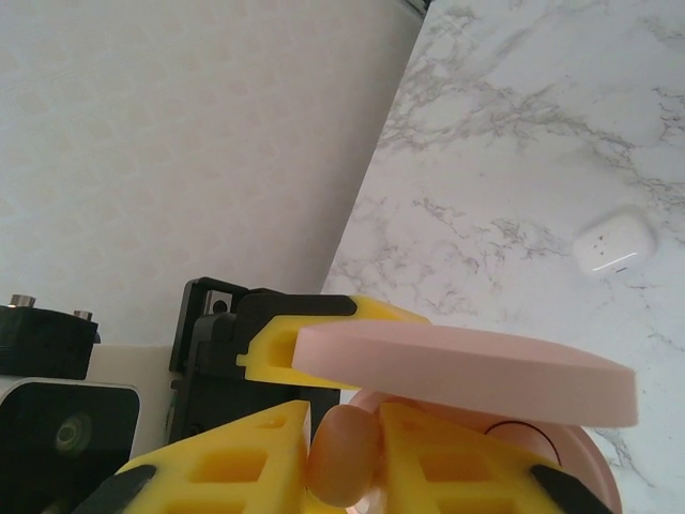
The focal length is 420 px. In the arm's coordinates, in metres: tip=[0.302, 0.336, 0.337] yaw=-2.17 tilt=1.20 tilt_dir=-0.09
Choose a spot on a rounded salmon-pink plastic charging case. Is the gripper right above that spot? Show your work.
Rounded salmon-pink plastic charging case: at (527, 391)
Going straight down, the gripper lands at: (344, 420)
Gap right in the image ≈ 0.048 m
Gap up in the image ≈ -0.003 m
Image right, in the arm's axes = (cos(yaw), sin(yaw)) = (cos(-2.17), sin(-2.17)) = (-0.564, -0.826)
Image up, in the arm's axes = (-sin(yaw), cos(yaw)) = (0.826, -0.564)
Move = gap right × image right + gap up × image up = 0.048 × (-0.564, -0.826) + (-0.003) × (0.826, -0.564) = (-0.030, -0.038) m
Target = tip + move = (0.302, 0.336) + (-0.030, -0.038) = (0.272, 0.298) m
Length of the move = √((-0.030)² + (-0.038)²) = 0.048 m
Lined up (within 0.02 m)? 0.048 ≥ 0.02, so no
